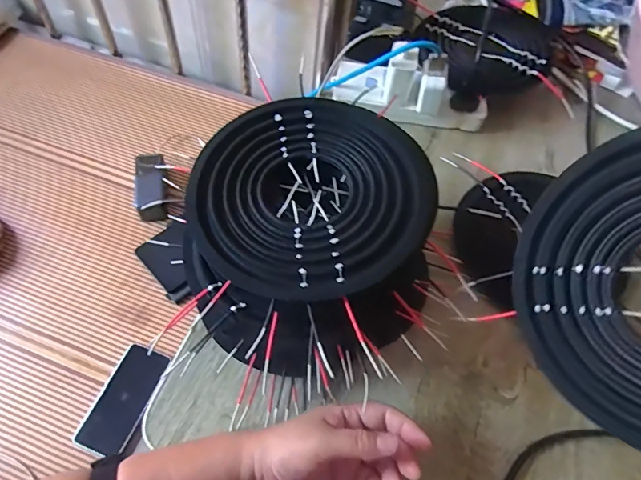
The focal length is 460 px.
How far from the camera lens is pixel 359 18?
62.2 cm

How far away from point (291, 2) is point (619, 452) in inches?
34.83

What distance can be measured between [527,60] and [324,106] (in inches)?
14.09

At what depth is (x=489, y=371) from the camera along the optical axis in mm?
438

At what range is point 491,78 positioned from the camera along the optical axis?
60.3cm

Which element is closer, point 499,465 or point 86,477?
point 86,477

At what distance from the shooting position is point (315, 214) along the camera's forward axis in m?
0.354

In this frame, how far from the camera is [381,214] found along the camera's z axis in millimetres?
346

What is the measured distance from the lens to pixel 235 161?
14.45 inches

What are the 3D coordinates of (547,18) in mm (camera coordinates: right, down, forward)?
(301, -295, 630)

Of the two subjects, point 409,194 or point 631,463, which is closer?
point 409,194

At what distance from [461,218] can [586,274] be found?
23.1 cm

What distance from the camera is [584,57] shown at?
644 mm

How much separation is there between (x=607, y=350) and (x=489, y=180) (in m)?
0.292

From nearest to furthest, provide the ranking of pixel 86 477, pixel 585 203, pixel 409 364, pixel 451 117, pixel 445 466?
pixel 585 203 → pixel 86 477 → pixel 445 466 → pixel 409 364 → pixel 451 117

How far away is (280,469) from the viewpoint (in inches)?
12.97

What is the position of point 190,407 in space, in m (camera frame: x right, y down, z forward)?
(-0.116, 0.149, 0.401)

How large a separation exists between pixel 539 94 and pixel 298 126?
0.376 metres

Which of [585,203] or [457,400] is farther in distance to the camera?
[457,400]

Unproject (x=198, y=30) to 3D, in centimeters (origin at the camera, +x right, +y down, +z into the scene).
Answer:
(-27.2, -46.6, 102.4)

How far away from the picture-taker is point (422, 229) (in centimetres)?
33.6

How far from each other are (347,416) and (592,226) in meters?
0.217

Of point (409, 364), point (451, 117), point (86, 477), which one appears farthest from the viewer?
point (451, 117)
